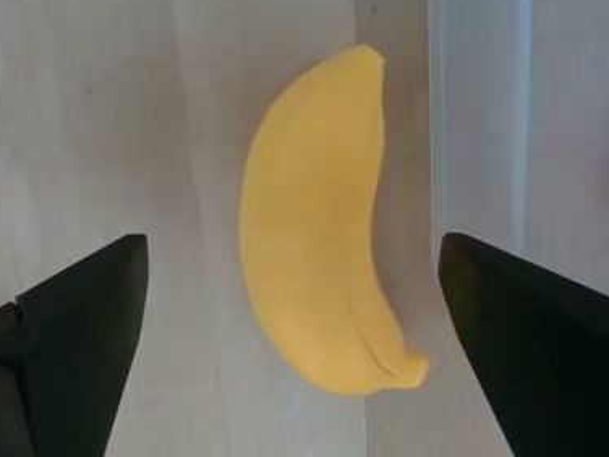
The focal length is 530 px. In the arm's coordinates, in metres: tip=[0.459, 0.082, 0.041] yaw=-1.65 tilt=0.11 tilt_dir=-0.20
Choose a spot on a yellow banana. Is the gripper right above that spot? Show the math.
Yellow banana: at (324, 316)
Spot straight below the gripper: (294, 236)
Error right in the image ≈ 0.008 m
Error up in the image ≈ -0.022 m
Image right, in the arm's axes = (cos(yaw), sin(yaw)) = (cos(-1.65), sin(-1.65)) = (-0.079, -0.997)
Image up, in the arm's axes = (-sin(yaw), cos(yaw)) = (0.997, -0.079)
Move = error right × image right + error up × image up = 0.008 × (-0.079, -0.997) + (-0.022) × (0.997, -0.079) = (-0.023, -0.006) m
Goal = tip + move = (0.459, 0.082) + (-0.023, -0.006) = (0.436, 0.076) m
Distance to move = √((-0.023)² + (-0.006)²) = 0.024 m
Lined up (within 0.02 m)? 0.024 ≥ 0.02, so no
